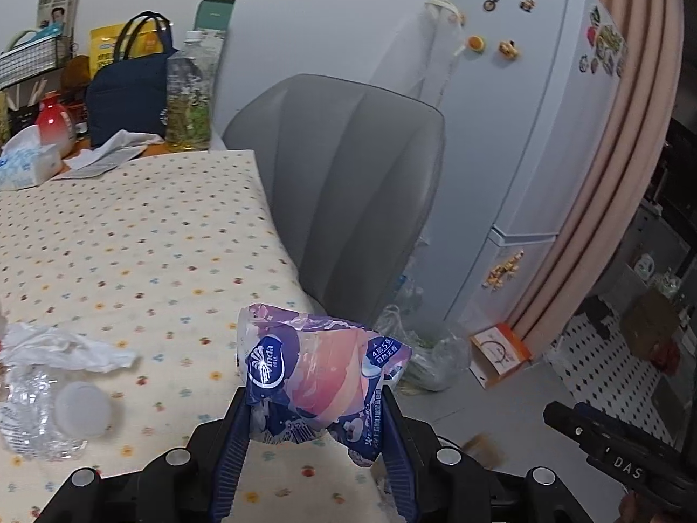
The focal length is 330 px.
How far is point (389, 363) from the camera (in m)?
0.12
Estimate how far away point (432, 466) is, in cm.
7.2
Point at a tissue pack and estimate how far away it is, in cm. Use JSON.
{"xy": [312, 373], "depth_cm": 11.5}
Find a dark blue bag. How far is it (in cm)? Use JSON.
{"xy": [127, 93], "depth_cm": 45.5}
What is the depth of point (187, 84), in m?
0.44
